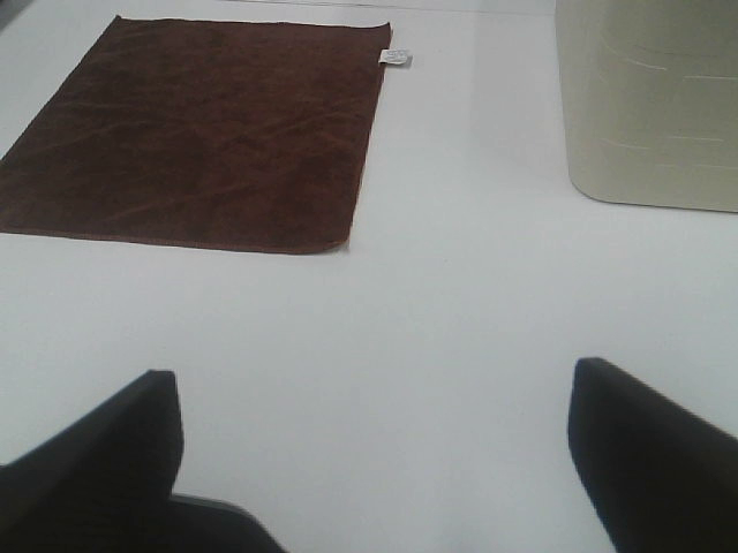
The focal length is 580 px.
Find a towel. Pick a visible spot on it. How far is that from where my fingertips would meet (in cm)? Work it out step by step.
Where the fingertips would meet: pixel (370, 406), depth ≈ 12.0 cm
Towel: pixel (196, 127), depth ≈ 54.8 cm
Forward = object depth − fingertip depth = 54.8 − 12.0 = 42.8 cm
Right of the fingertips ≈ -16.3 cm
Down from the fingertips ≈ -15.4 cm
Total distance = √(forward² + right² + down²) = √(42.8² + (-16.3)² + (-15.4)²) = 48.3 cm
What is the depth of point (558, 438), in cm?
35.7
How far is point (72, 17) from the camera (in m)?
0.684
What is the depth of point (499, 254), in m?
0.449
